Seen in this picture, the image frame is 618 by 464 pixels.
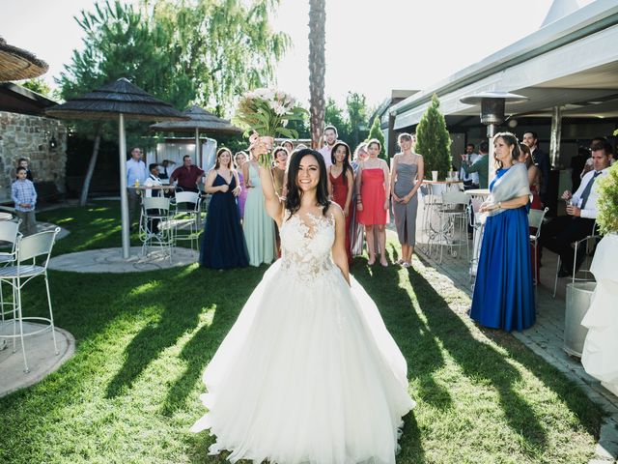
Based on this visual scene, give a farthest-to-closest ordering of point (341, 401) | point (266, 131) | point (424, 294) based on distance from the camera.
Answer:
point (424, 294) → point (266, 131) → point (341, 401)

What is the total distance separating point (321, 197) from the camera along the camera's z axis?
11.0 ft

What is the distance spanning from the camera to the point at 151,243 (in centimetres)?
959

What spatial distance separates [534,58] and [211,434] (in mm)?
7746

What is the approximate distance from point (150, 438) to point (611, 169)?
3978 millimetres

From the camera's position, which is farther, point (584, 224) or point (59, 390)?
point (584, 224)

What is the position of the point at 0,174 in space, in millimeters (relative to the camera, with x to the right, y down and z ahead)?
(-9701, -1807, 15727)

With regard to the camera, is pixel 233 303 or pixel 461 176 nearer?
pixel 233 303

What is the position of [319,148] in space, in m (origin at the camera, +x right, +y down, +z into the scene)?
(0.18, -1.45, 8.70)

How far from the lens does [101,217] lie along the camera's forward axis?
14.8 meters

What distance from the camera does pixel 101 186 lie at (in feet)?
74.0

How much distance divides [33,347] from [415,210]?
5.84m

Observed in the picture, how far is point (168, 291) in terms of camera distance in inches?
273

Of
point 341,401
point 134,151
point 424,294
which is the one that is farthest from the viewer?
point 134,151

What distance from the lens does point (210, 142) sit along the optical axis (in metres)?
22.6

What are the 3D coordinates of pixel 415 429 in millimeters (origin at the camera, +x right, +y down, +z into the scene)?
(728, 1348, 3414)

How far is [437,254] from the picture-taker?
31.1 feet

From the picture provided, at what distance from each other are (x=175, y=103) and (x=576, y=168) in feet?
43.2

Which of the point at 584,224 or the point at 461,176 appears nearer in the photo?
the point at 584,224

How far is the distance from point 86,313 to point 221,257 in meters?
2.64

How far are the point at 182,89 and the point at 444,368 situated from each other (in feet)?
53.7

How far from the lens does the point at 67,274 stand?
7.81 meters

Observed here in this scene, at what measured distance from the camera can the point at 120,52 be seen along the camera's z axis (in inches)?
661
